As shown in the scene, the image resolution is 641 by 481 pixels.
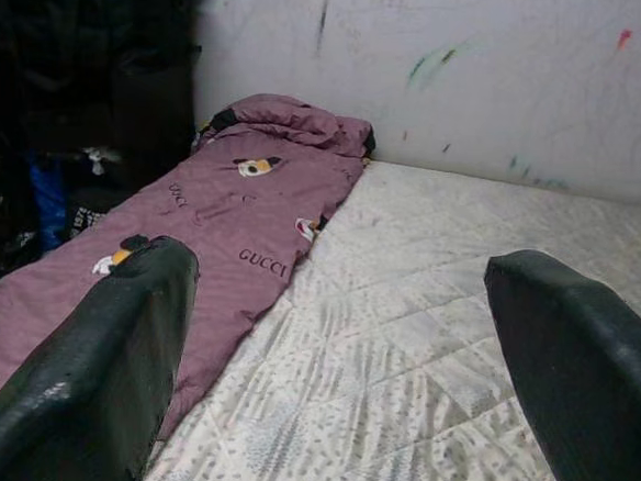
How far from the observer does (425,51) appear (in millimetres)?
1175

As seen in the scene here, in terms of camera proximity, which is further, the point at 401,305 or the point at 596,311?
the point at 401,305

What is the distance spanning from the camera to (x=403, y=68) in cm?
120.7

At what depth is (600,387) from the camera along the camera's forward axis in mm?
66

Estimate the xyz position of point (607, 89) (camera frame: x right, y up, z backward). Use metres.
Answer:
(0.699, 0.368, -1.110)

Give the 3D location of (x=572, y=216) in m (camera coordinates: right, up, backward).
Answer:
(0.607, 0.057, -1.093)

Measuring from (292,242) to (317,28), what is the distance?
0.695m

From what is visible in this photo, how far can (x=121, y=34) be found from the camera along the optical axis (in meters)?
0.960

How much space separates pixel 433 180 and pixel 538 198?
27.0cm

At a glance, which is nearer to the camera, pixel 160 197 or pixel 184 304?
pixel 184 304

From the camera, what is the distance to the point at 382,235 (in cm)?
93.5

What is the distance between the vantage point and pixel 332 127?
1222 millimetres

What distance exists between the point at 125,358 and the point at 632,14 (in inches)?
52.11

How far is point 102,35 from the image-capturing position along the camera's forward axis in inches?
37.28

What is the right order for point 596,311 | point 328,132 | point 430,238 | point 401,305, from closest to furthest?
1. point 596,311
2. point 401,305
3. point 430,238
4. point 328,132

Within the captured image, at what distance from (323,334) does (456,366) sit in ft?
0.635

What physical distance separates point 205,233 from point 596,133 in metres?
1.007

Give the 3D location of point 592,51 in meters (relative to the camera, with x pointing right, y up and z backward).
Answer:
(0.645, 0.450, -1.083)

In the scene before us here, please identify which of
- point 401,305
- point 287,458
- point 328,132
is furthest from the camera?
point 328,132

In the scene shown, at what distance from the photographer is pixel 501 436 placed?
0.540 m

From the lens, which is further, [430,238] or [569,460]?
[430,238]

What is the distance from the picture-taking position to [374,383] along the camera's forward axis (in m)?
0.593
